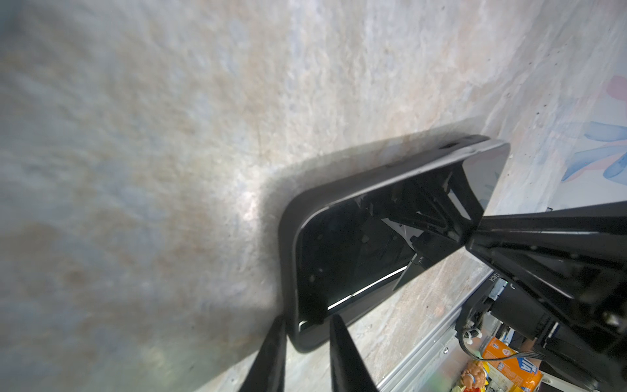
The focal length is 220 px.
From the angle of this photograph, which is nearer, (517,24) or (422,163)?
(422,163)

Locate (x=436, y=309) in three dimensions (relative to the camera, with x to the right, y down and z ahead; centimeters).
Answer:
(13.9, 10.9, 23.4)

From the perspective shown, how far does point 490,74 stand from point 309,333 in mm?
162

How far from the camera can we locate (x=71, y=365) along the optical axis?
0.055 meters

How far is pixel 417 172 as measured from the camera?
0.089 metres

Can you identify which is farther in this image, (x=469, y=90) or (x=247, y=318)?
(x=469, y=90)

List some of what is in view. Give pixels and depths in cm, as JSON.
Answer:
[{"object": "phone case", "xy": [288, 244], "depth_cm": 6.9}]

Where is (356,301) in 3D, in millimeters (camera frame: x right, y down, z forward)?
(23, 44, 102)

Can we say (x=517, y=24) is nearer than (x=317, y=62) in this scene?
No

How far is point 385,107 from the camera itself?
8.6 centimetres

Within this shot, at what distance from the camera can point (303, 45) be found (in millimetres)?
60

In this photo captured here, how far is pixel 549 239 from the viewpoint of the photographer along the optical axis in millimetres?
120

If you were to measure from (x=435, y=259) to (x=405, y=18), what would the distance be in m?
0.121

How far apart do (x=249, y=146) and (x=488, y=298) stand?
0.433 metres

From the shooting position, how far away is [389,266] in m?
0.107

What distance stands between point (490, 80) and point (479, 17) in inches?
1.61

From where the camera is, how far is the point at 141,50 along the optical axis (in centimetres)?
4.3

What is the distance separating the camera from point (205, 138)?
55 millimetres
